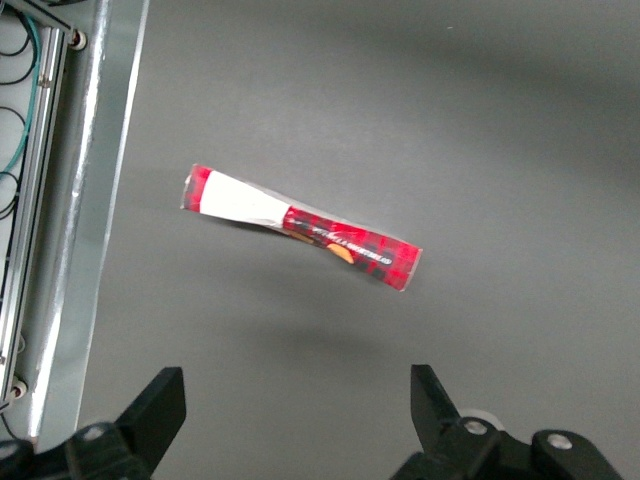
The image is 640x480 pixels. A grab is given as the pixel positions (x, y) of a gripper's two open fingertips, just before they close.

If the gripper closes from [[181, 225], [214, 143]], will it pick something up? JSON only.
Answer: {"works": true}

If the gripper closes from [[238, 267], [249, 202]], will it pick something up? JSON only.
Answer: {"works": false, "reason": "finger_hits_object"}

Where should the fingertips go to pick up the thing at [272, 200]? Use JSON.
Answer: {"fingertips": [[232, 230], [251, 171]]}

